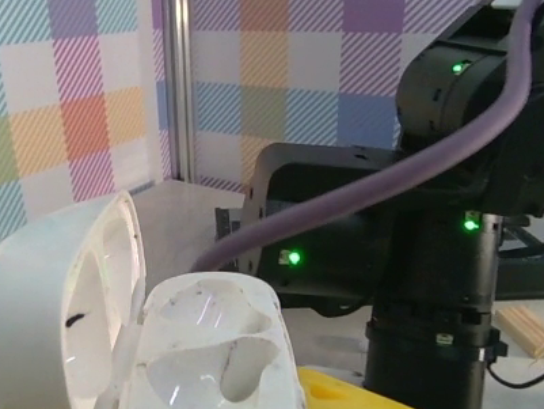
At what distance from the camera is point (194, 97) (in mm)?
947

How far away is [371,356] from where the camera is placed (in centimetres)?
28.0

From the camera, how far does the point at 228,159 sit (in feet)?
3.151

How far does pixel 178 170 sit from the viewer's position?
3.243 ft

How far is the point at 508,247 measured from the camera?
0.610 m

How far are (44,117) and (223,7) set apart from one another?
0.350 meters

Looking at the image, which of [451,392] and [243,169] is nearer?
[451,392]

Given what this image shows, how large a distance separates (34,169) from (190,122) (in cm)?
32.2

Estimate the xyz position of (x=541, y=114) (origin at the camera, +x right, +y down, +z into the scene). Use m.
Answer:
(0.103, -0.035, 0.216)

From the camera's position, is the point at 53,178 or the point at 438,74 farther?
the point at 53,178

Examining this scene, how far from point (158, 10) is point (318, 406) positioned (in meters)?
0.904

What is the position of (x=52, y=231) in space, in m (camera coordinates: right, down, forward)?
(-0.026, 0.003, 0.061)

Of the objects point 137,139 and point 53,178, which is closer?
point 53,178

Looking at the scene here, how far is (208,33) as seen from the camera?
0.898 m

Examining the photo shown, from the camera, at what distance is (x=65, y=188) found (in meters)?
0.767

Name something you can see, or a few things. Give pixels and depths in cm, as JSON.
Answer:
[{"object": "white charging case", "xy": [210, 408], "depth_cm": 5.8}]

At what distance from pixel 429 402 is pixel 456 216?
8.8 cm

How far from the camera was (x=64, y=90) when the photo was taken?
0.736 metres
